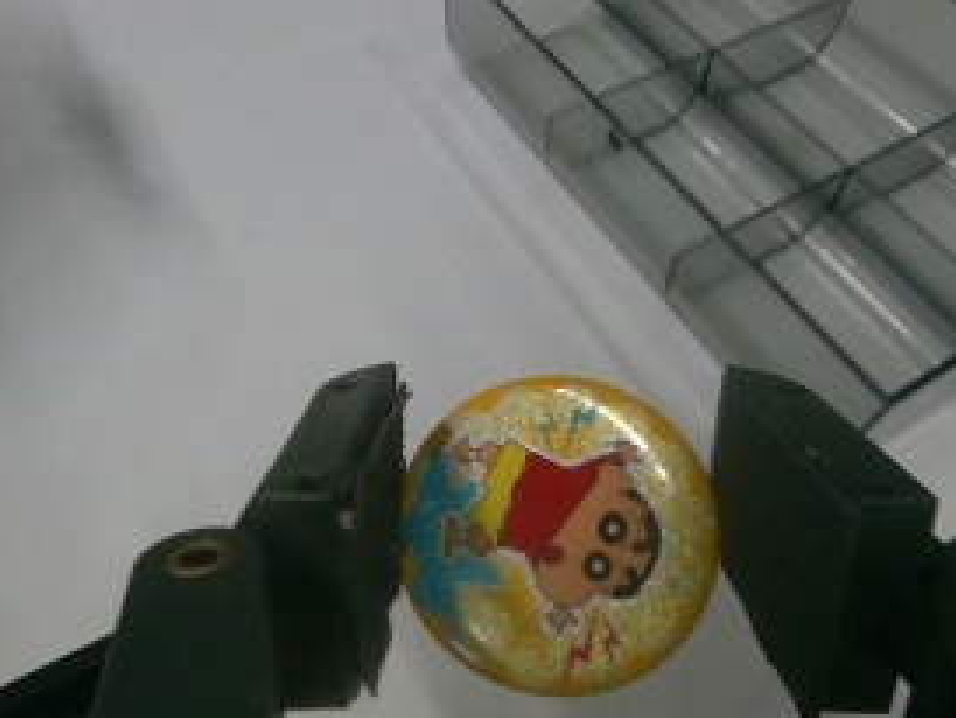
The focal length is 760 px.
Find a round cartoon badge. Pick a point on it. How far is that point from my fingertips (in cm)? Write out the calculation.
Where the fingertips would meet: at (542, 432), depth ≈ 11.2 cm
Round cartoon badge: at (562, 541), depth ≈ 8.4 cm
Forward = object depth - fingertip depth = 8.4 - 11.2 = -2.8 cm
Right of the fingertips ≈ 0.0 cm
Down from the fingertips ≈ 1.0 cm
Distance = √(forward² + right² + down²) = √((-2.8)² + 0.0² + 1.0²) = 3.0 cm
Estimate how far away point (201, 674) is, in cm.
5.4
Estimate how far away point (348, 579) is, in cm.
7.2
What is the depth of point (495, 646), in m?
0.08
